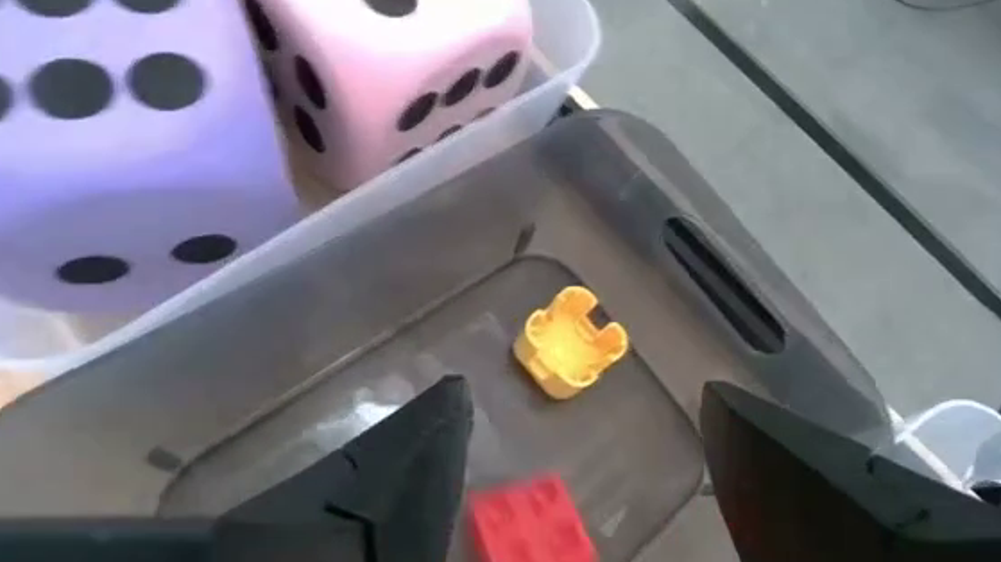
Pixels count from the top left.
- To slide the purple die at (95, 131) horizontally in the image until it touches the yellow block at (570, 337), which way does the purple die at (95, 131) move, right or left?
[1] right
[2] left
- 1
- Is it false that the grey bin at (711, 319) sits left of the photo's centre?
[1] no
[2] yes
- 2
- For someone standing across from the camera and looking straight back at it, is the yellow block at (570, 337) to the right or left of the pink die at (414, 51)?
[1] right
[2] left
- 2
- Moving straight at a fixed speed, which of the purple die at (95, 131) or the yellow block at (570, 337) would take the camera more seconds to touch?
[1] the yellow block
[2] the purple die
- 1
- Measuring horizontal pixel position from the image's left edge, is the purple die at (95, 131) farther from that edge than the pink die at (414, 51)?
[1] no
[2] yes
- 1
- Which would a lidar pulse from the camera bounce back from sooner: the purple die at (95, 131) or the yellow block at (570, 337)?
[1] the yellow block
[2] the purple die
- 2
